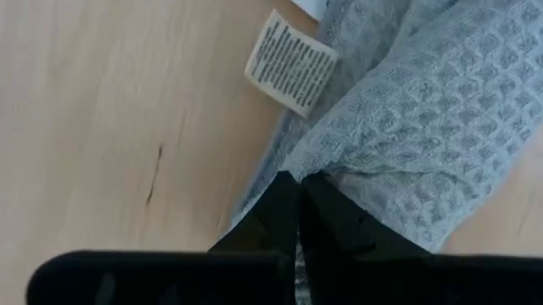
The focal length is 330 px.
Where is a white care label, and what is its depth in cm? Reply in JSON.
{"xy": [289, 63], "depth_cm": 10.8}
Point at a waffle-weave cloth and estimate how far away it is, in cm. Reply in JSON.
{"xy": [420, 121], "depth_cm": 9.8}
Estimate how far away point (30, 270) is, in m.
0.118
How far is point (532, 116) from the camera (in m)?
0.106
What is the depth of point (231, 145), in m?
0.118
